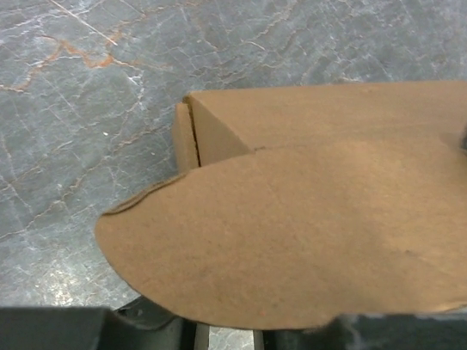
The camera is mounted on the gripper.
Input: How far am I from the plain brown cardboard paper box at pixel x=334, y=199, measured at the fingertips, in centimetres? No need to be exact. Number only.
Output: 8
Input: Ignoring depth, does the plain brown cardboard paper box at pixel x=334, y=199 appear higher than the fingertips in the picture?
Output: yes
